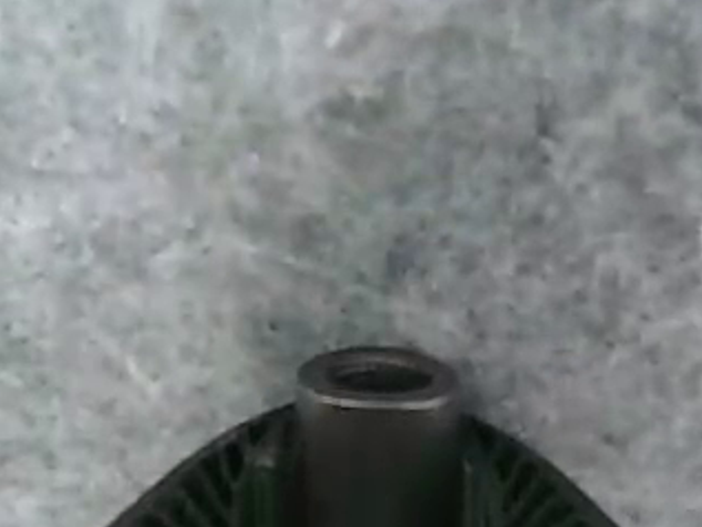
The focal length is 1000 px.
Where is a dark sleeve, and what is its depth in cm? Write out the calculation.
Location: (370, 523)
Endpoints: (281, 514), (465, 520)
Size in pixels = √((465 - 281)² + (520 - 514)²) = 184 px
Actual size ≈ 2.1 cm
Depth = focal length · actual size / size in pixels = 1000 · 2.1 / 184 = 11.4 cm
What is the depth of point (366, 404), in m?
0.11
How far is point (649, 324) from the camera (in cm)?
11.7
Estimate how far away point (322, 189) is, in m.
0.11
